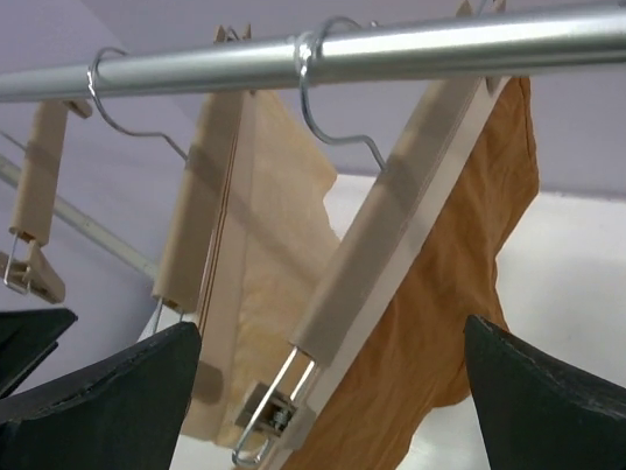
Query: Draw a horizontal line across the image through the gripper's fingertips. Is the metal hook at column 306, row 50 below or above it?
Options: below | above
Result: above
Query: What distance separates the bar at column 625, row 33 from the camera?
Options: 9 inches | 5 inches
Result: 5 inches
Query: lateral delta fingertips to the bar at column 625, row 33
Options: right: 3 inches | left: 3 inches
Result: right: 3 inches
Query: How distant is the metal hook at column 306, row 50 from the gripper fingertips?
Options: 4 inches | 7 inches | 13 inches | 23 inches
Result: 4 inches
